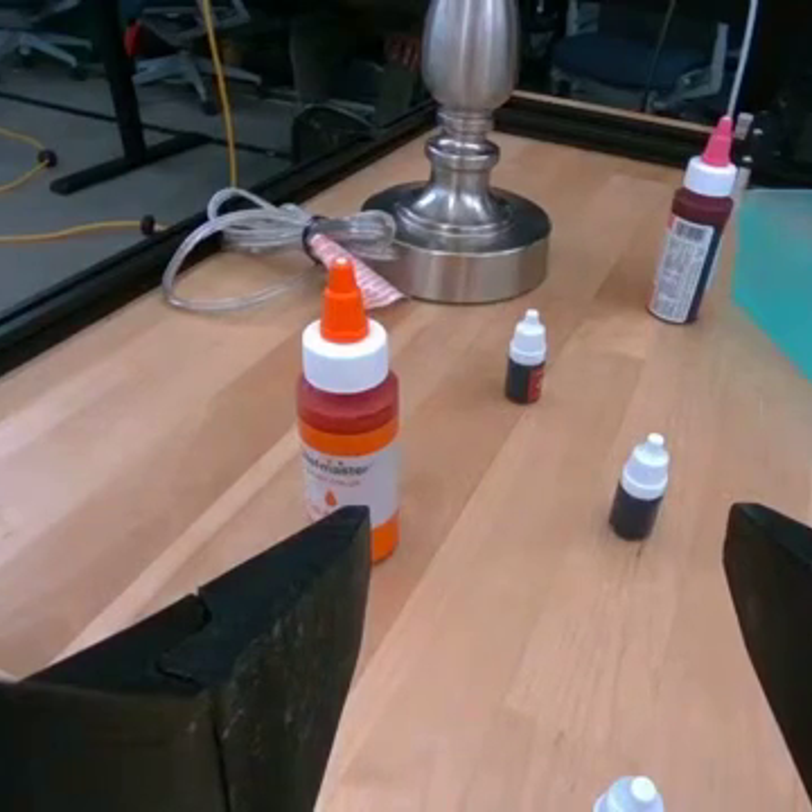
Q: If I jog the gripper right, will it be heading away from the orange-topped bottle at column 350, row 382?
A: Yes
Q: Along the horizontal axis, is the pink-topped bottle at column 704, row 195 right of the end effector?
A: Yes
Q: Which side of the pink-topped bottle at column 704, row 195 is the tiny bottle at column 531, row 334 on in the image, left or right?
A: Left
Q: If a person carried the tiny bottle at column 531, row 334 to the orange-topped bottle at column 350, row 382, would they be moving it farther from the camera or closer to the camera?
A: Closer
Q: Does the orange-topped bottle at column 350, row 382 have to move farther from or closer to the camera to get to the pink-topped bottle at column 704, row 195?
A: Farther
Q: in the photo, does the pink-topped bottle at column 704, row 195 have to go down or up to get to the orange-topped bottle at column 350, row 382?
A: Down
